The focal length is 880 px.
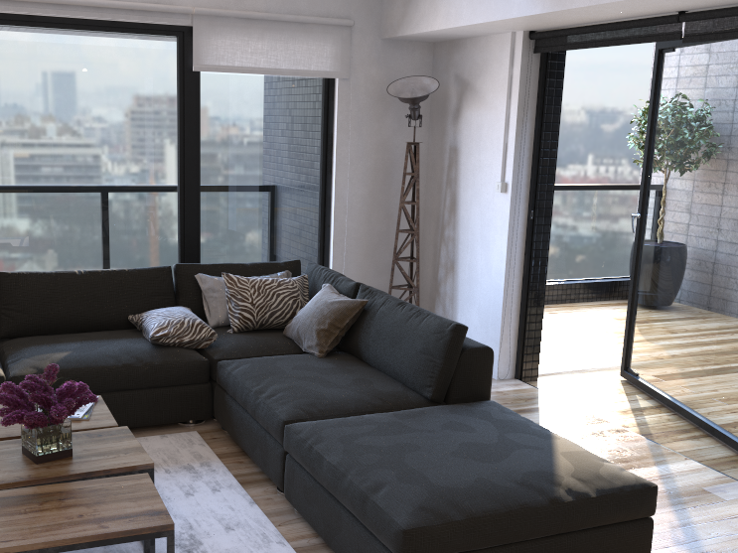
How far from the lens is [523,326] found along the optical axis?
17.9 ft

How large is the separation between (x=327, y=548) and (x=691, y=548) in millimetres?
1367

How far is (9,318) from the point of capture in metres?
4.53

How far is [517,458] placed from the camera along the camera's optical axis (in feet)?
10.2

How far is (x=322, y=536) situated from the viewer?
316 centimetres

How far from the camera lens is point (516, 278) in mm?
5366

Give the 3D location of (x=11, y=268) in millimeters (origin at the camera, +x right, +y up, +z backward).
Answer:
(-2100, 48, -5074)

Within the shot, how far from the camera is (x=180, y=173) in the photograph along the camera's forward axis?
17.7 feet

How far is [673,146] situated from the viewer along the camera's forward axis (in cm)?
517

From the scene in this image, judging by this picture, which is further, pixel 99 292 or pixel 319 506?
pixel 99 292

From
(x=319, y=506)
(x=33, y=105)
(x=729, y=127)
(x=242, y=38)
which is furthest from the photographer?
(x=242, y=38)

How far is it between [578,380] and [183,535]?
10.4 ft

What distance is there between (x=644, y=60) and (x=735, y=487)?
132 ft

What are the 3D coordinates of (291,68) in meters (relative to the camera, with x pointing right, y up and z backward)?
(-0.49, 1.30, -5.54)

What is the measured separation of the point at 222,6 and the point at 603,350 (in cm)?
353

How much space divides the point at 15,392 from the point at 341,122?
3306 mm

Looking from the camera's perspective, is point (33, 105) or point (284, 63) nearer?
point (33, 105)

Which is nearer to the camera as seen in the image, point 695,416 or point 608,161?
point 695,416

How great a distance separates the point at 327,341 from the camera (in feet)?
14.4

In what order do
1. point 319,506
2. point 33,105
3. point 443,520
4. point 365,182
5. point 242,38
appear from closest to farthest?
1. point 443,520
2. point 319,506
3. point 33,105
4. point 242,38
5. point 365,182

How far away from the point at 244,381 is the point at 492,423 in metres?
1.17

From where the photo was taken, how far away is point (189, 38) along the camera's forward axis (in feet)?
17.3

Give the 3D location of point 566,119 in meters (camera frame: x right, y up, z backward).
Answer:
(9.24, 7.34, -42.35)
